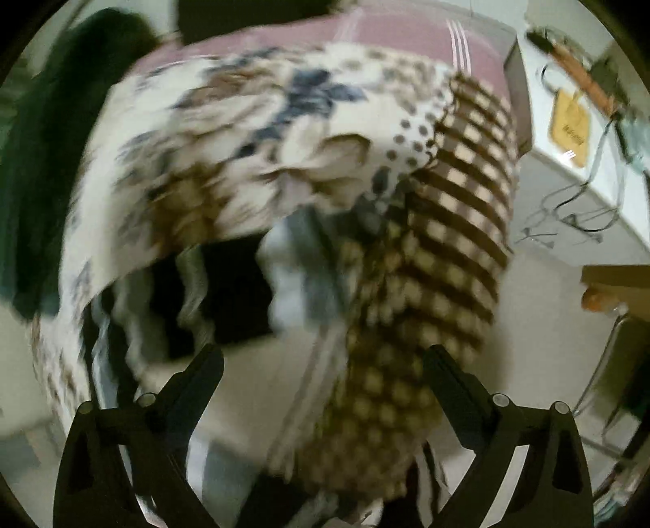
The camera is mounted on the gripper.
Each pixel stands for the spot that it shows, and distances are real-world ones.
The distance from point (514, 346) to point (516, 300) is 5 inches.
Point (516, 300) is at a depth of 20 inches.
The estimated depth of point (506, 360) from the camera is 20 inches.
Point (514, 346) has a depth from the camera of 20 inches.
